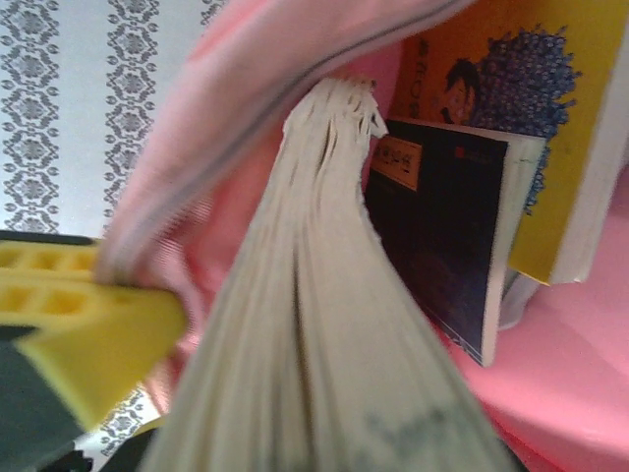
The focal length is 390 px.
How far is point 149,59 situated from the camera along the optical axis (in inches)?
24.15

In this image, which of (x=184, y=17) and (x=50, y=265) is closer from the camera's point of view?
(x=50, y=265)

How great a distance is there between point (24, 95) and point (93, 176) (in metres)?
0.144

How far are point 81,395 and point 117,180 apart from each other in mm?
610

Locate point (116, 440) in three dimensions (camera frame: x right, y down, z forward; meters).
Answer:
(-0.327, 0.329, 0.630)

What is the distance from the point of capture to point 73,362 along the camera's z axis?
9.4cm

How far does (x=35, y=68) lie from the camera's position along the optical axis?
1.855ft

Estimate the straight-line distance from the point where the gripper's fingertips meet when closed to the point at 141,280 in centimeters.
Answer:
5.8

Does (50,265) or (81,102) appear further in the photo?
(81,102)

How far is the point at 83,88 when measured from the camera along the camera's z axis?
1.936 ft

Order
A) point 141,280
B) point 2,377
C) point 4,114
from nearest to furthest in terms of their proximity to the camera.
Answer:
point 2,377 → point 141,280 → point 4,114

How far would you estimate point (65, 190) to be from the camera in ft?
1.993

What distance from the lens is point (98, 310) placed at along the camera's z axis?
3.94 inches

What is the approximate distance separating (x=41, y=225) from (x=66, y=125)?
0.532 ft

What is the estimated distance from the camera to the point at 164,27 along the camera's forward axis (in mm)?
612

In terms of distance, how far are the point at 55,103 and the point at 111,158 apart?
0.108 m

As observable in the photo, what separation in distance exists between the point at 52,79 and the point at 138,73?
12.1 cm

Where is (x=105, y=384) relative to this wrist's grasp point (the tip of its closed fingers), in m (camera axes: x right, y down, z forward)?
(-0.057, 0.003, 0.009)

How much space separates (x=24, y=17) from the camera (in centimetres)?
55.0

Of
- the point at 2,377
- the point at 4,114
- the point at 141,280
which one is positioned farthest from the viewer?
the point at 4,114

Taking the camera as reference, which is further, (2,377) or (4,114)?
(4,114)

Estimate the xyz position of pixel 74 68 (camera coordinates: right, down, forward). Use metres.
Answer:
(-0.366, -0.261, 0.581)

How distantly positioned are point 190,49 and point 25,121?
272 mm

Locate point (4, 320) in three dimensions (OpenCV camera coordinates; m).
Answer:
(-0.074, 0.019, 0.091)

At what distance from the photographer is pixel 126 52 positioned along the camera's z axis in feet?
1.971
